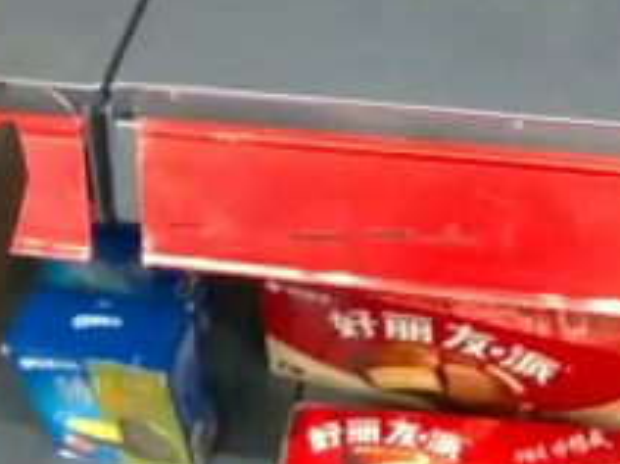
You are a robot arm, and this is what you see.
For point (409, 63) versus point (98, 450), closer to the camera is point (409, 63).
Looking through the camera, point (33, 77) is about 257mm away.
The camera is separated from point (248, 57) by 258mm.
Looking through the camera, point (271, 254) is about 257mm away.
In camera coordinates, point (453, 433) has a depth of 492mm.
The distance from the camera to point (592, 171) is 233mm.
